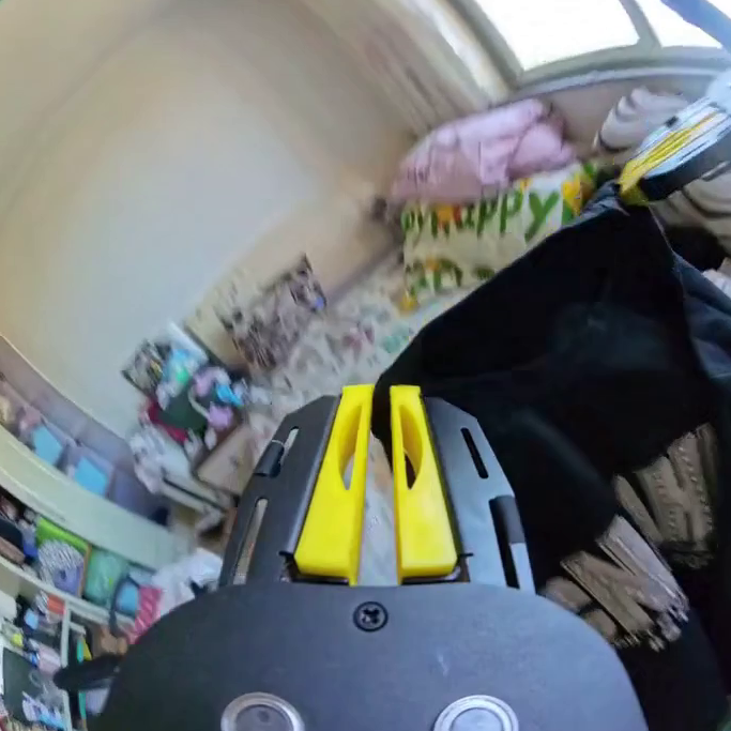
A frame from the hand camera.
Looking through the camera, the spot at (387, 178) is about 217.9 cm away.
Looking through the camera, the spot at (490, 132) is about 110.9 cm away.
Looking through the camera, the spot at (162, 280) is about 201.4 cm away.
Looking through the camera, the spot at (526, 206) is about 107.0 cm away.
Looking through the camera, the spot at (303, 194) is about 210.1 cm away.
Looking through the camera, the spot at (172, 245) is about 194.6 cm away.
